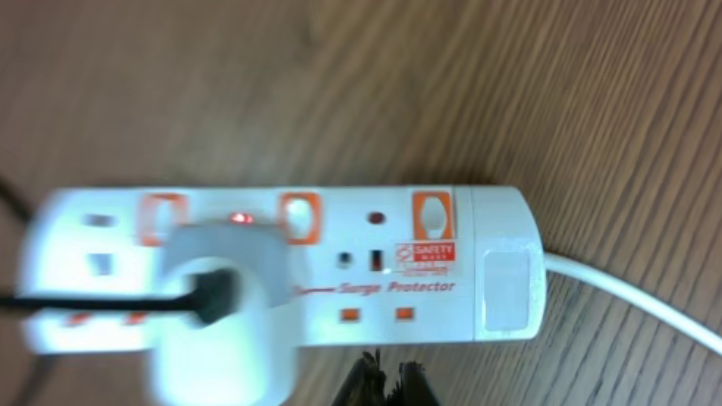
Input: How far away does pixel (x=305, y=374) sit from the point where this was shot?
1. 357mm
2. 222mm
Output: 2
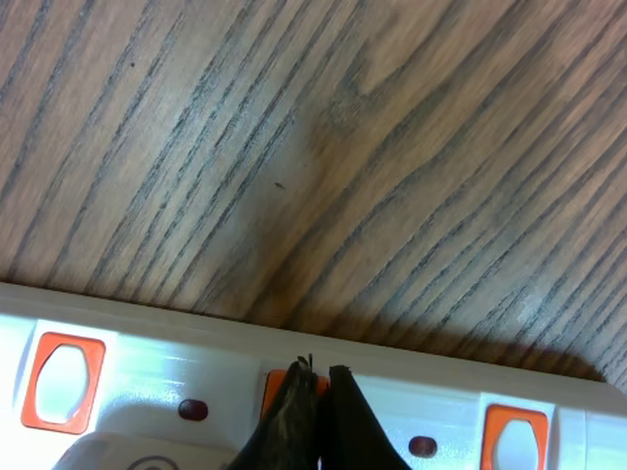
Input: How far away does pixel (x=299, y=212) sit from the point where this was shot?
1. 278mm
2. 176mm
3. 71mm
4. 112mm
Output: 4
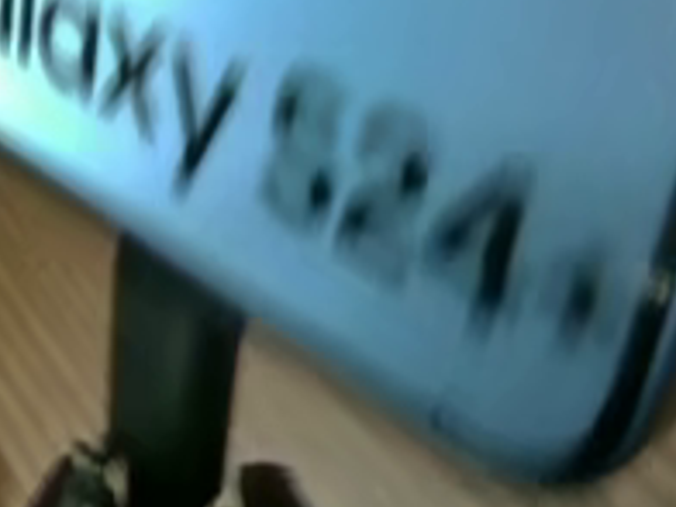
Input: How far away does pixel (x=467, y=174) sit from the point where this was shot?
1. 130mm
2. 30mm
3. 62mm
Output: 3
